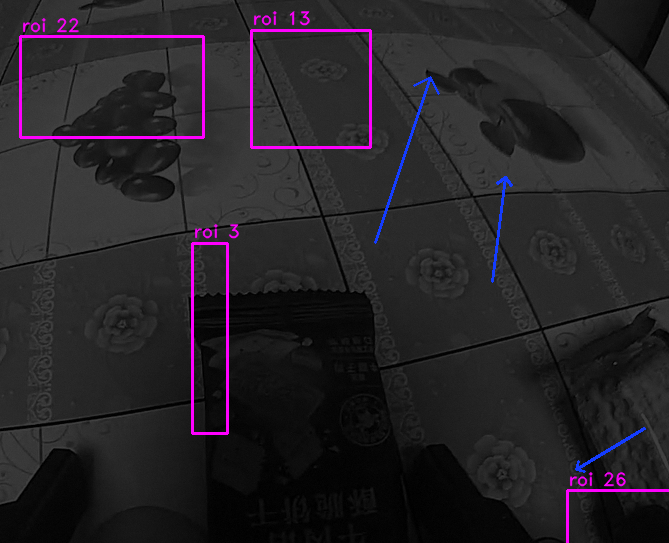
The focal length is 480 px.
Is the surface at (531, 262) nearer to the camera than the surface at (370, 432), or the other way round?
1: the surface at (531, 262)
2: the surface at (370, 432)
2: the surface at (370, 432)
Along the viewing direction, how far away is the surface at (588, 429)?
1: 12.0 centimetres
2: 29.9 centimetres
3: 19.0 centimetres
1: 12.0 centimetres
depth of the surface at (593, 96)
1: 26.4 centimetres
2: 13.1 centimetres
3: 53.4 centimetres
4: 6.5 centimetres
1: 26.4 centimetres
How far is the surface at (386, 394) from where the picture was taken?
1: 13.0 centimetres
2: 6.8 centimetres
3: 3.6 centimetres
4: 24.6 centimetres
1: 13.0 centimetres
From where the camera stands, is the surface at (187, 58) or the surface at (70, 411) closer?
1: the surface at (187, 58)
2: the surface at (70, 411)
2: the surface at (70, 411)
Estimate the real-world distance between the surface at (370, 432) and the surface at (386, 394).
1.9 centimetres
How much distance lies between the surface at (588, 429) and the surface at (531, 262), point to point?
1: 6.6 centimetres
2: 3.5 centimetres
1: 6.6 centimetres
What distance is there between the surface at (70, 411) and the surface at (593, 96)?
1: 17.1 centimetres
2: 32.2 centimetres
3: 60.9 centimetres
2: 32.2 centimetres
